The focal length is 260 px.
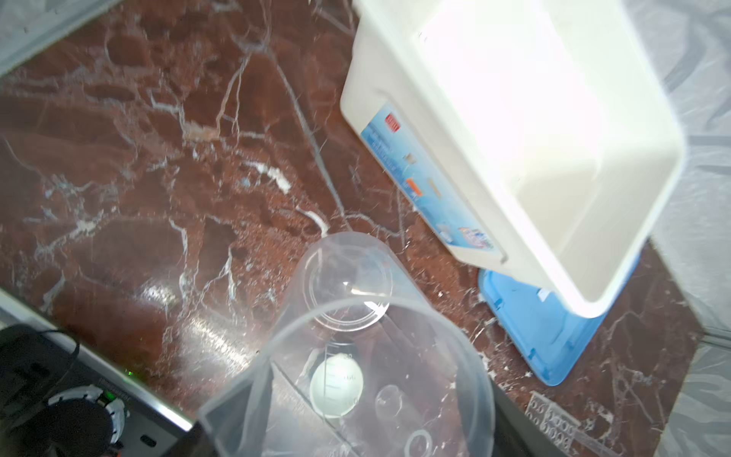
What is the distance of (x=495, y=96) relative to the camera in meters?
0.368

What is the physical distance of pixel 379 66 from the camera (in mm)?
200

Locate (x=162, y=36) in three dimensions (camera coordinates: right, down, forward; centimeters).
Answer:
(-21.2, -18.8, 26.9)

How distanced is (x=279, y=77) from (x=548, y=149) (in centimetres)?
37.7

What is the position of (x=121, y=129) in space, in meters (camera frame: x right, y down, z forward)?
(-0.244, -0.092, 0.257)

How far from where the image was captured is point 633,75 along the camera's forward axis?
0.261 m

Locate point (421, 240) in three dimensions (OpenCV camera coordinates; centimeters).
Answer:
(8.1, 1.7, 36.4)

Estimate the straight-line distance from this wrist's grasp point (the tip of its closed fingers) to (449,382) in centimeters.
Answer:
3.3

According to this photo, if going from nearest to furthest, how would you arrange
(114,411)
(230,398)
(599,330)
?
1. (230,398)
2. (114,411)
3. (599,330)

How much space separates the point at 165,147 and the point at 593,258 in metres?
0.446

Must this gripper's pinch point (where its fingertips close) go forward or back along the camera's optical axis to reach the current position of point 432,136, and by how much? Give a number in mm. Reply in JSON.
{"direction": "forward", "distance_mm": 115}

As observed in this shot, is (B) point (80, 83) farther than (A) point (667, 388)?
No

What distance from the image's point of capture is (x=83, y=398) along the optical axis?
8.76 inches

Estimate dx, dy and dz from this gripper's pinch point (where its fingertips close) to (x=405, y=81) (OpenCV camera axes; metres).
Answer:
(0.029, -0.143, 0.079)

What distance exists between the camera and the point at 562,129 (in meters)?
0.338

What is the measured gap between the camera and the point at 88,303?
246mm

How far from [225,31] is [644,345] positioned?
0.893 m

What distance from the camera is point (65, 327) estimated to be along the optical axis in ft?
0.789

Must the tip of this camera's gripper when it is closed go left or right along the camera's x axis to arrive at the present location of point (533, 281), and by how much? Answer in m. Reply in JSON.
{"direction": "right", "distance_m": 0.165}

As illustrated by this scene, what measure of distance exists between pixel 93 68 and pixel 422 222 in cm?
39.3

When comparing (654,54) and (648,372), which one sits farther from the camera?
(648,372)

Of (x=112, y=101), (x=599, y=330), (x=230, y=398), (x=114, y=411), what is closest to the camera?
(x=230, y=398)

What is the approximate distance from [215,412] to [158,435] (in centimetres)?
29.3

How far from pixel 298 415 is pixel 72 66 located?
0.361 meters

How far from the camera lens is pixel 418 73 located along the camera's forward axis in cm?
16.9

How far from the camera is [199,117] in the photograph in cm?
27.9
